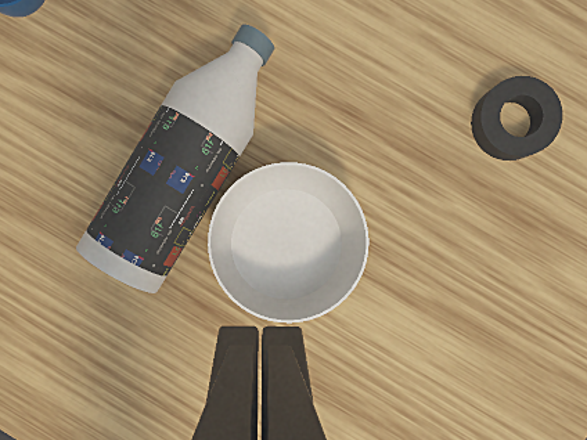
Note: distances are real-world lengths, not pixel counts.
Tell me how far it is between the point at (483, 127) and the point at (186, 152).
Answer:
Approx. 22.8 cm
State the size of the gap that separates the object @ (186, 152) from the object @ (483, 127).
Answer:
Approx. 16.5 cm
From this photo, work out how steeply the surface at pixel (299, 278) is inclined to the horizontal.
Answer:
Approx. 0°
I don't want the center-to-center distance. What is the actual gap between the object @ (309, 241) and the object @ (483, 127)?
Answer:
Approx. 11.9 cm
